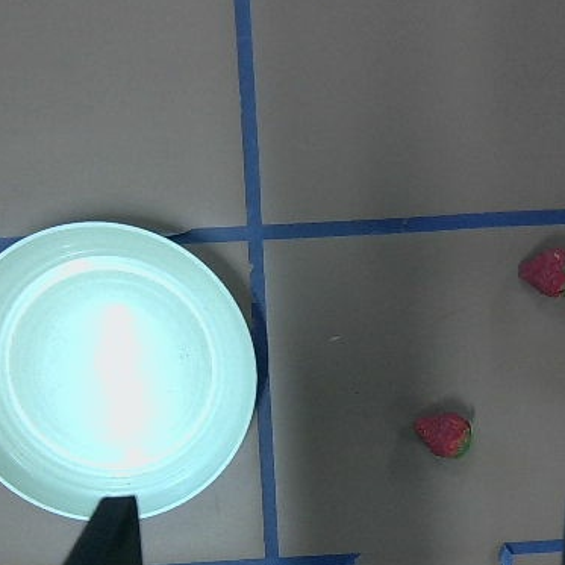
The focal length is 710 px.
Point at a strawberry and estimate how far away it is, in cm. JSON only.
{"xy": [447, 432], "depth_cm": 47.1}
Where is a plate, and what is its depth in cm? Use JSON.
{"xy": [103, 371], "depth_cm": 47.3}
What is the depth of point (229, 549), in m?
0.508
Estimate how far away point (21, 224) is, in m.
0.458
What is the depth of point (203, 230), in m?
0.463
